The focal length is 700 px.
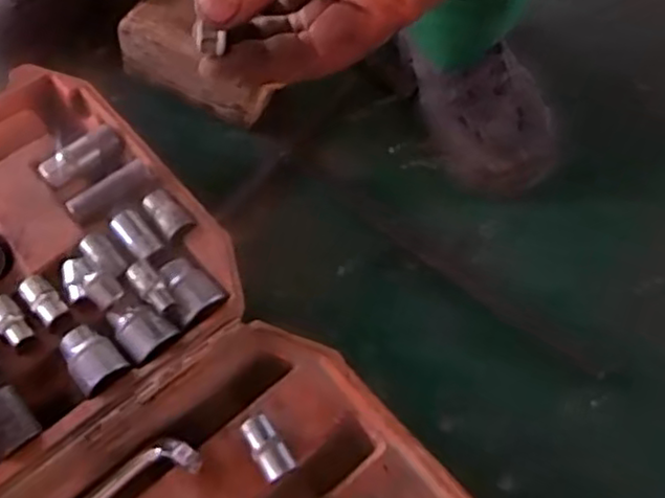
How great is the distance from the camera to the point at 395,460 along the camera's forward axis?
1.564 ft

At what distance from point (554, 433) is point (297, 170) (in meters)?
0.275

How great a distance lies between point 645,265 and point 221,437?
37.9cm

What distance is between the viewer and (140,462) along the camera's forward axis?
452mm

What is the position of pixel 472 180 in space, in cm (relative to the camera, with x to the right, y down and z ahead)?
(11.0, -5.8, 60.0)

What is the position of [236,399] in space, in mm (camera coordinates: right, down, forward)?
(-70, 106, 507)

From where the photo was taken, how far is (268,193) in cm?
58.7

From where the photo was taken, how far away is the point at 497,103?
1.995ft

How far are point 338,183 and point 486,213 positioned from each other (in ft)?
0.401

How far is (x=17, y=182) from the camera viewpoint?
51.1cm

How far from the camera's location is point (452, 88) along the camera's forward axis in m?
0.603

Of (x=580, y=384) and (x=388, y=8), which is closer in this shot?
(x=388, y=8)

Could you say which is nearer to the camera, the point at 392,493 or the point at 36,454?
the point at 36,454

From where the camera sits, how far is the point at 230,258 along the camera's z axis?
1.672 feet

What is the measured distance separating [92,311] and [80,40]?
30.0 cm

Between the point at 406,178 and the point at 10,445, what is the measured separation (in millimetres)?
379

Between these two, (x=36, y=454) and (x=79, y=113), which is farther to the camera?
(x=79, y=113)

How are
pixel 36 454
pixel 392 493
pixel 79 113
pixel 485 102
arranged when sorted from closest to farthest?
pixel 36 454 < pixel 392 493 < pixel 79 113 < pixel 485 102

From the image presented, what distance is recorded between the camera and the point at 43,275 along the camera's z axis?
48.0 centimetres

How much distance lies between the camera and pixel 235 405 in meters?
0.505

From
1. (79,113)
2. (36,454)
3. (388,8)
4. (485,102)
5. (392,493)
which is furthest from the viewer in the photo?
(485,102)

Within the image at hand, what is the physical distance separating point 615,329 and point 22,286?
450 mm

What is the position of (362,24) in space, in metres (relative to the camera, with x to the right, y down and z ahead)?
(0.011, -0.084, 0.262)
